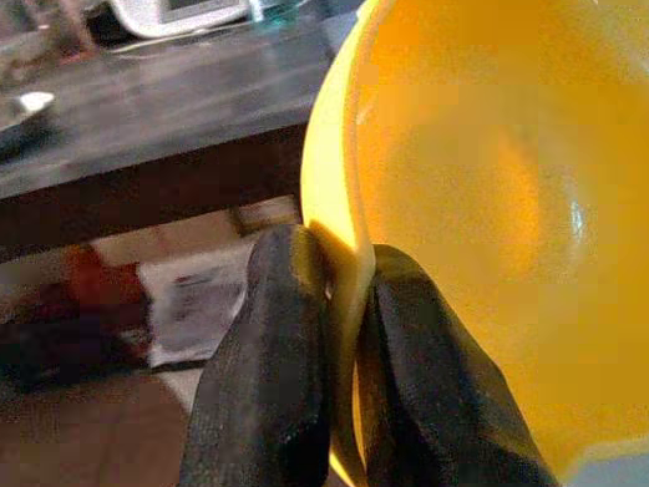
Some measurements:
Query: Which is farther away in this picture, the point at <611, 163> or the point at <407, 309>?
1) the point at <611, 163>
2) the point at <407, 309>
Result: 1) the point at <611, 163>
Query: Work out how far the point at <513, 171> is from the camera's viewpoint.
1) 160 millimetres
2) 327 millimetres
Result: 1) 160 millimetres
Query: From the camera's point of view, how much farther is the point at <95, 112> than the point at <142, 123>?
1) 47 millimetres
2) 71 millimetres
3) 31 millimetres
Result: 2) 71 millimetres
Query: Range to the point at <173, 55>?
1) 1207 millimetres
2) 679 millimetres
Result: 2) 679 millimetres
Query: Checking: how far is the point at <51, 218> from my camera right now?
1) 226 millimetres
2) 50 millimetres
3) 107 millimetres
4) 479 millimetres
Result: 4) 479 millimetres
